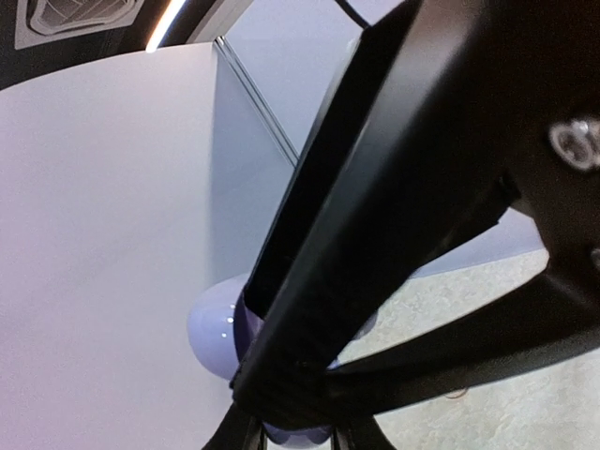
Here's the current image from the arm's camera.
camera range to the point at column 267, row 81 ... 90.2 cm.
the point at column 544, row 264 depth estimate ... 54.8 cm.
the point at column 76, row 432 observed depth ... 39.9 cm.
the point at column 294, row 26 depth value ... 76.3 cm.
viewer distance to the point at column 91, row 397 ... 44.5 cm.
